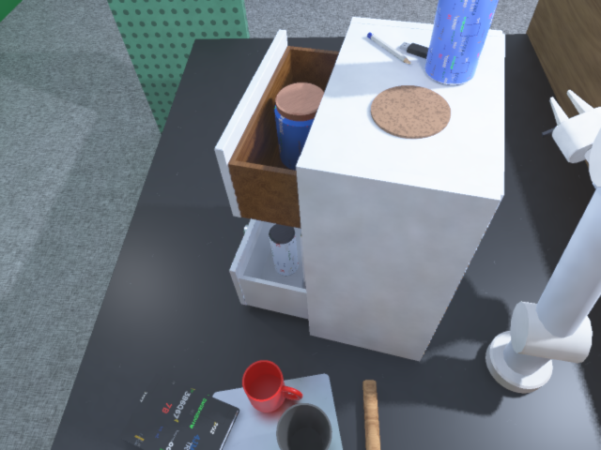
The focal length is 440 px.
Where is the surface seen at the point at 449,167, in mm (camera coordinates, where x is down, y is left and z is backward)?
(-65, -167, -492)

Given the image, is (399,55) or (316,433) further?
(316,433)

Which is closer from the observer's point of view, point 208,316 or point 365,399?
point 365,399

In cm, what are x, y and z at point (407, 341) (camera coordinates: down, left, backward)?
(21.5, -19.6, -80.5)

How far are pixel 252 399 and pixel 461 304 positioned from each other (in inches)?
18.77

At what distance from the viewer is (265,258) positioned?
0.982 m

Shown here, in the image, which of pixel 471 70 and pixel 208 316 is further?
pixel 208 316

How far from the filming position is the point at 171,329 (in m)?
0.928

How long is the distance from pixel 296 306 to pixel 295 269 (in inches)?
4.26

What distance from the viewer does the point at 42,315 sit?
5.440 ft

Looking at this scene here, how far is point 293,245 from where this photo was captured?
0.887 metres

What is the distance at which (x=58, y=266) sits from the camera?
1785 millimetres

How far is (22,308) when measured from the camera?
5.508 feet

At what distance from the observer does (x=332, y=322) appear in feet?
2.712

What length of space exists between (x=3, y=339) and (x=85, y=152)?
972 mm

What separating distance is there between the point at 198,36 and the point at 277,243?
125.6 cm

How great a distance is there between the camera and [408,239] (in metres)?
0.558
